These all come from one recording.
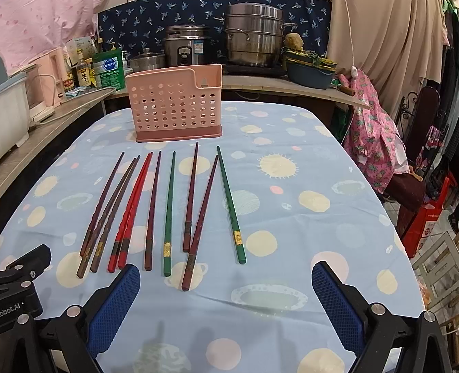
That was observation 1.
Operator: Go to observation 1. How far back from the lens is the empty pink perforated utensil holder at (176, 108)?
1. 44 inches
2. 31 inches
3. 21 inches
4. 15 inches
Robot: 4
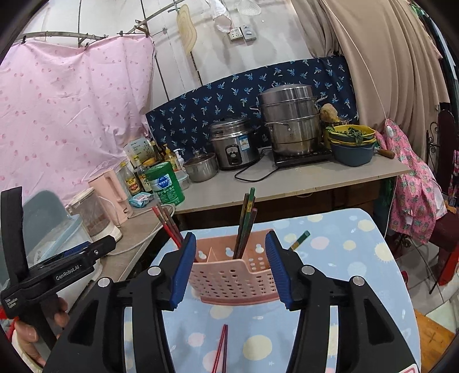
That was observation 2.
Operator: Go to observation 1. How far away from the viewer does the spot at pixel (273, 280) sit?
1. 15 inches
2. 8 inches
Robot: 2
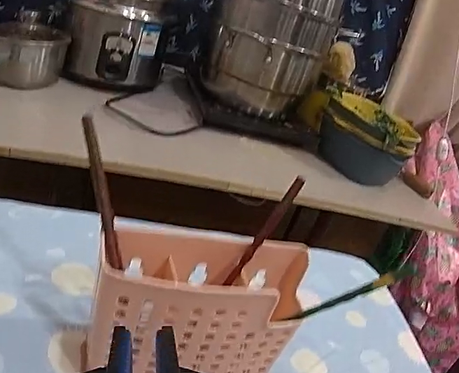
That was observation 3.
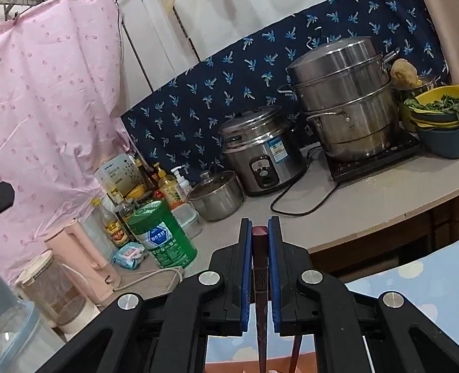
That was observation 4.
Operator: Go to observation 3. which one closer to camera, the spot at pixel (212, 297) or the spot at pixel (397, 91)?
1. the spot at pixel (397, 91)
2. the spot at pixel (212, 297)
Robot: 2
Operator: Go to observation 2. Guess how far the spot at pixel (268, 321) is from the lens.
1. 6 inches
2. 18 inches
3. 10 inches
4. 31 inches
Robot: 3
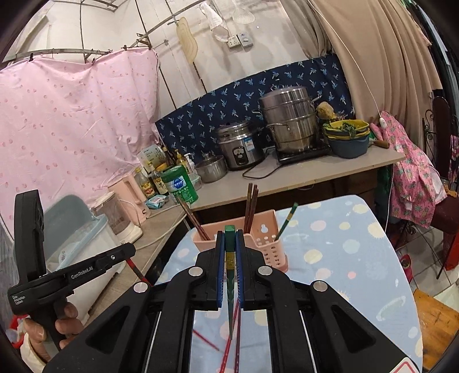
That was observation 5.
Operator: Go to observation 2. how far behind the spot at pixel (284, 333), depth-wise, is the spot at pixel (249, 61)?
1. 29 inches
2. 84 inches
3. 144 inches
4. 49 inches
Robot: 1
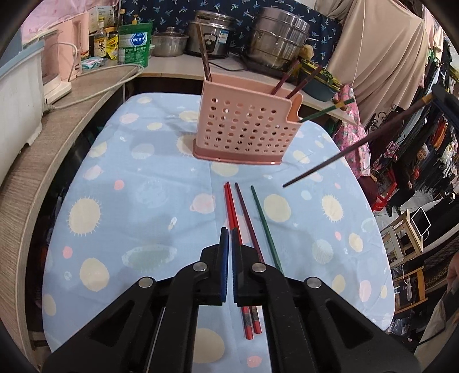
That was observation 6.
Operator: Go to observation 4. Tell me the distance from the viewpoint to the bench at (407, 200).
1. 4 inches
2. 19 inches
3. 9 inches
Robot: 2
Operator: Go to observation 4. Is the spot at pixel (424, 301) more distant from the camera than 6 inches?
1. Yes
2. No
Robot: 1
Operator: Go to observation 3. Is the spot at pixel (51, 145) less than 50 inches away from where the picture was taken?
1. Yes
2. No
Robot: 1
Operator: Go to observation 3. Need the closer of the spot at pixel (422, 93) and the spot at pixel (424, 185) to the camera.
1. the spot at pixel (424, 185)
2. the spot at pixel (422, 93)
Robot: 1
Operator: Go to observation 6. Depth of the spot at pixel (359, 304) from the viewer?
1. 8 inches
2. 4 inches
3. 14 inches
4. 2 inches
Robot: 1
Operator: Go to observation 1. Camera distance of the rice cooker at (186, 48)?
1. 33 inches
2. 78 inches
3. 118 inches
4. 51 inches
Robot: 1
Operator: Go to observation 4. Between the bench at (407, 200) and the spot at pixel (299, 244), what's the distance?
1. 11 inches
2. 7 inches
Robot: 1
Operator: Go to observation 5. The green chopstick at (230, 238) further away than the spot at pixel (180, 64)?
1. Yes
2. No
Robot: 2
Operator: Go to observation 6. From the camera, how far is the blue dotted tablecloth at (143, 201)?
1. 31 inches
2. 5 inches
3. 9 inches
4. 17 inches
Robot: 3
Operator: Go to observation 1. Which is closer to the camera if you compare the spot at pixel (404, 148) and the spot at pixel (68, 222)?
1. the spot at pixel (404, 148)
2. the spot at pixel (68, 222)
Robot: 2
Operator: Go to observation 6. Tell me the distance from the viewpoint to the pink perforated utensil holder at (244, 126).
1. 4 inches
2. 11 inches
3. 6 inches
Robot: 2
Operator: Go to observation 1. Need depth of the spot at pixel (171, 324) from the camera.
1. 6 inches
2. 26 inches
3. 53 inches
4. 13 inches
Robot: 1
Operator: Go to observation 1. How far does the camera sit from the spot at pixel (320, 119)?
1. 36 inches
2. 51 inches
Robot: 1
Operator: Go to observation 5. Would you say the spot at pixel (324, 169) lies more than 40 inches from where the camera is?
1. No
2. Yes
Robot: 1
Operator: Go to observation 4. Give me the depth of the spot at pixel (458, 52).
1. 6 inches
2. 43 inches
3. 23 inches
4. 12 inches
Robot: 3
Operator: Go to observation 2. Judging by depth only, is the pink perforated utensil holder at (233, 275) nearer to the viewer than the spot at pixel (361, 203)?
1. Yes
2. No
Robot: 1
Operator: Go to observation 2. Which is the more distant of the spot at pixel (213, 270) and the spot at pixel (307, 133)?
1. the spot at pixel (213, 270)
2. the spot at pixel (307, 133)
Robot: 2
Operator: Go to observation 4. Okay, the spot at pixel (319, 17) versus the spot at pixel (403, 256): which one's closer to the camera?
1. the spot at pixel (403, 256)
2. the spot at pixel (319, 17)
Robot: 1
